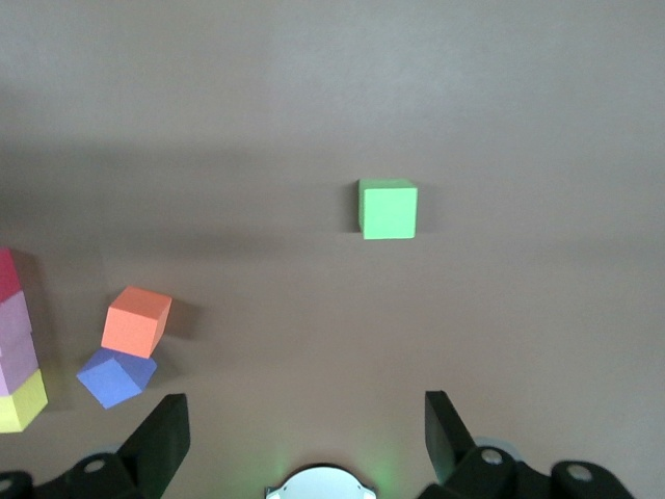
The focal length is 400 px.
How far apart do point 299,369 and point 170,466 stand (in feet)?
1.590

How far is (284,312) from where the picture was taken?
568 mm

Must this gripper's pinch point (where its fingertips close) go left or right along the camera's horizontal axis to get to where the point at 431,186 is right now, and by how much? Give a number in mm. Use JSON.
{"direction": "right", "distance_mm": 136}

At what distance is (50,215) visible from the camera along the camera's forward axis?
50.2 cm

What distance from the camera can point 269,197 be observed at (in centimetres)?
51.1

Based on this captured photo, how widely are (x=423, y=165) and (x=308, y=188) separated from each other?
14.9cm

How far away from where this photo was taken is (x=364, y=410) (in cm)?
63.6

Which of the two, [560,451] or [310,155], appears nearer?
[310,155]

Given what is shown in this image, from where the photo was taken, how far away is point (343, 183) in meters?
0.511

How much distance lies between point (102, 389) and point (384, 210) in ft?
1.423

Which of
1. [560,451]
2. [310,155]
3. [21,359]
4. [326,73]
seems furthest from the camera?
[560,451]

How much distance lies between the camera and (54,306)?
1.785 ft

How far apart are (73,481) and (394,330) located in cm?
51.8

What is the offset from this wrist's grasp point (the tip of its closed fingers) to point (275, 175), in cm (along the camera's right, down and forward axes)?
(-6.3, -15.4, 33.9)

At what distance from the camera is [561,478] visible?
9.5 cm

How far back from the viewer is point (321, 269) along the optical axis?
54.9 centimetres

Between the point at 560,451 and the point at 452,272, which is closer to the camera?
the point at 452,272

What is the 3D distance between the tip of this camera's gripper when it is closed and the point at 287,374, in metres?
0.462

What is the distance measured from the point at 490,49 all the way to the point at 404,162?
162mm

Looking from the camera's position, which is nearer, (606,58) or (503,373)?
(606,58)

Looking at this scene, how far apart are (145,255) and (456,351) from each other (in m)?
0.465

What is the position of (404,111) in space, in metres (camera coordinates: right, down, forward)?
(0.084, -0.169, 0.486)

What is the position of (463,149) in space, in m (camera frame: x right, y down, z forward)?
(0.163, -0.128, 0.506)

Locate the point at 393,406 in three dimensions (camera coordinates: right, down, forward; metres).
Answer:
(0.093, 0.248, 0.637)

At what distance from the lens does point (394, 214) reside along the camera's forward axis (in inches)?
18.53

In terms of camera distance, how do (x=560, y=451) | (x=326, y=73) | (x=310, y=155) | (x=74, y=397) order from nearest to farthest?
(x=326, y=73) → (x=310, y=155) → (x=74, y=397) → (x=560, y=451)

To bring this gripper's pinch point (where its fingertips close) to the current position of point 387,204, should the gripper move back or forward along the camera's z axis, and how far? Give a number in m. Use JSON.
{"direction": "forward", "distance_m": 0.303}
